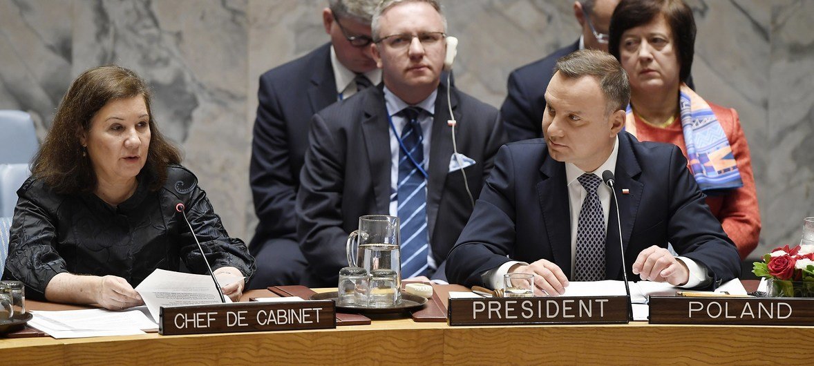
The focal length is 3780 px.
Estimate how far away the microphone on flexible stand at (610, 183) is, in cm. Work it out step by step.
Opposite edges: (604, 171), (633, 319)
Actual size ~ 32.0 cm
Size in the image = sqrt((633 - 604)**2 + (319 - 171)**2) = 151 px
Depth = focal length * actual size / size in the image = 3780 * 32.0 / 151 = 801.1 cm
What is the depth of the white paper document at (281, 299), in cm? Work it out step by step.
Opposite edges: (253, 300), (302, 298)
Actual size ~ 10.3 cm
Size in the image = sqrt((302 - 253)**2 + (300 - 298)**2) = 49 px
Depth = focal length * actual size / size in the image = 3780 * 10.3 / 49 = 794.6 cm
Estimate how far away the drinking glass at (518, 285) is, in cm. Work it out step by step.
Opposite edges: (504, 286), (534, 286)
Actual size ~ 6.3 cm
Size in the image = 534 - 504 = 30 px
Depth = focal length * actual size / size in the image = 3780 * 6.3 / 30 = 793.8 cm
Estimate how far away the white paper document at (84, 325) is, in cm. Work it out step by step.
Opposite edges: (28, 325), (154, 321)
Actual size ~ 25.7 cm
Size in the image = sqrt((154 - 28)**2 + (325 - 321)**2) = 126 px
Depth = focal length * actual size / size in the image = 3780 * 25.7 / 126 = 771.0 cm
